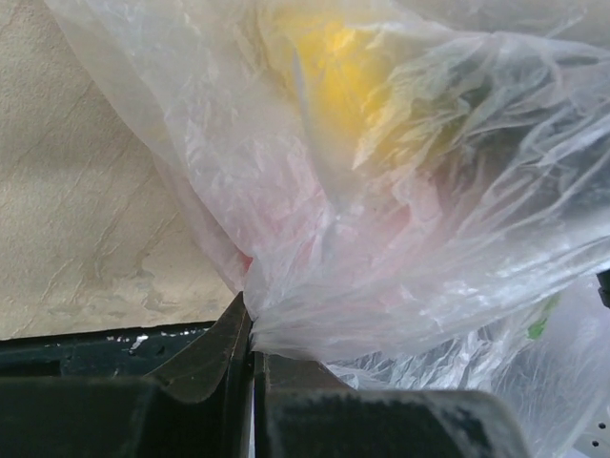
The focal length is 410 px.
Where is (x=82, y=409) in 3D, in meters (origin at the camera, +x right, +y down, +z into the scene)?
(-0.017, 0.014, 0.030)

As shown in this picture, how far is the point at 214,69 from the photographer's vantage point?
0.489 feet

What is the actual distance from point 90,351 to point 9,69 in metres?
0.142

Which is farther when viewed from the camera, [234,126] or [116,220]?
[116,220]

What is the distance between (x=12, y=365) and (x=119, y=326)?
0.050 metres

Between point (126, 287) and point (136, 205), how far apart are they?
0.159 ft

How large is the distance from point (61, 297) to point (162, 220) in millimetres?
57

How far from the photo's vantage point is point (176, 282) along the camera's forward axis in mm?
216

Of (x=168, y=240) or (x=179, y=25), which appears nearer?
(x=179, y=25)

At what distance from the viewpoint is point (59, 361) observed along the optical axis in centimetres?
19.5

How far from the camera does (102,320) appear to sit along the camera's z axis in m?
0.201

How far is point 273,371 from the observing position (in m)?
0.077

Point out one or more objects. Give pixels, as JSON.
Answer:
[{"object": "plastic bag", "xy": [440, 239]}]

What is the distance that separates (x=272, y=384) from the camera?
71 millimetres

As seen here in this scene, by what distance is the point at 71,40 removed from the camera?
125mm

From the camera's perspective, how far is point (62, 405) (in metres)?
0.030

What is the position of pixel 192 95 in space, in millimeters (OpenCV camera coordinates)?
(-42, -49, 148)

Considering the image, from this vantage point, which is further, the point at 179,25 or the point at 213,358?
the point at 179,25
